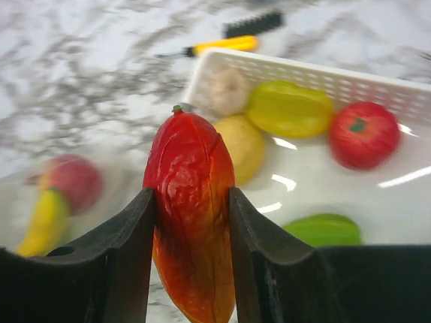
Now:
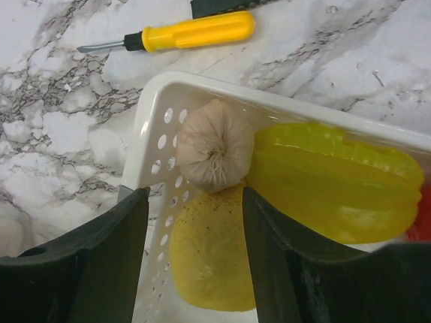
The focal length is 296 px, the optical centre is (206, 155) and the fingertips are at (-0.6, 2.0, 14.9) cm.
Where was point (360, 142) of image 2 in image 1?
[302, 88]
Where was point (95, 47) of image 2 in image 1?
[165, 55]
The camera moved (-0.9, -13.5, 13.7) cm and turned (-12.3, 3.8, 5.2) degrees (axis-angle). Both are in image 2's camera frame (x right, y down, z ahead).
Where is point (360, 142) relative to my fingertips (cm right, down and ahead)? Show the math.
Same point in image 1: (302, 88)
Lens distortion: small
Without the rotation = (302, 88) rotated by (12.3, -3.8, -5.2) degrees = (278, 10)
Shift in y = 10 - 142 = -132 px
Pixels from centre = 10 - 155 = -145 px
Depth = (focal length × move down - pixels from centre × move ahead) / shift = (296 × (-13.5) - (-145) × 13.7) / (-132) = (-3996 - (-1986.5)) / (-132) = -2009.5 / (-132) = 15.2 cm
Right of the camera = (x - centre x) × depth / focal length = (360 - 206) × 15.2 / 296 = 7.9 cm
Down from the camera = (y - centre y) × depth / focal length = (142 - 155) × 15.2 / 296 = -0.7 cm
Offset = (right, down, depth) - fingertips = (7.9, -0.7, 15.2) - (-0.6, 2.0, 14.9) = (8.5, -2.7, 0.3) cm
Between the fingers? no
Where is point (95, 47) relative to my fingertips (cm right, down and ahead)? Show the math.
Same point in image 1: (165, 55)
Lens distortion: small
Without the rotation = (165, 55) rotated by (12.3, -3.8, -5.2) degrees = (126, -19)
Shift in y = -19 - 47 = -66 px
Pixels from centre = -19 - 155 = -174 px
Depth = (focal length × move down - pixels from centre × move ahead) / shift = (296 × (-13.5) - (-174) × 13.7) / (-66) = (-3996 - (-2383.8)) / (-66) = -1612.2 / (-66) = 24.4 cm
Right of the camera = (x - centre x) × depth / focal length = (95 - 206) × 24.4 / 296 = -9.1 cm
Down from the camera = (y - centre y) × depth / focal length = (47 - 155) × 24.4 / 296 = -8.9 cm
Offset = (right, down, depth) - fingertips = (-9.1, -8.9, 24.4) - (-0.6, 2.0, 14.9) = (-8.5, -10.9, 9.5) cm
Between the fingers? no
